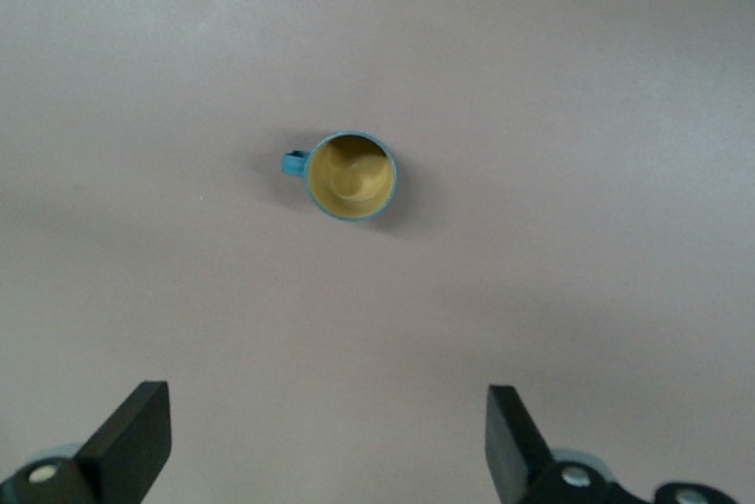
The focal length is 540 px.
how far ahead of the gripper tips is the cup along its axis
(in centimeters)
42.0
